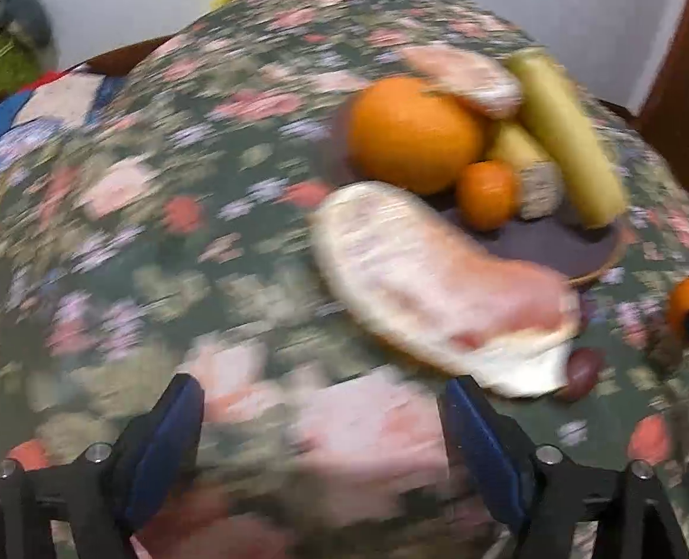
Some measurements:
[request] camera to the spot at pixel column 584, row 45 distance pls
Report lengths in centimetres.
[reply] 126.6 centimetres
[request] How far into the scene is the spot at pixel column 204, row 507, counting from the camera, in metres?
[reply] 0.089 metres
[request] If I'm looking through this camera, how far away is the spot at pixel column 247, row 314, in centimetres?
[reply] 13.8 centimetres
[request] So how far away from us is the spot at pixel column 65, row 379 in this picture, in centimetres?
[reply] 10.0 centimetres
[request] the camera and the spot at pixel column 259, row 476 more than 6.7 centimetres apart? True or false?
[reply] true
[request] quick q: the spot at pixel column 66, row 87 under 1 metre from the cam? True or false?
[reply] true
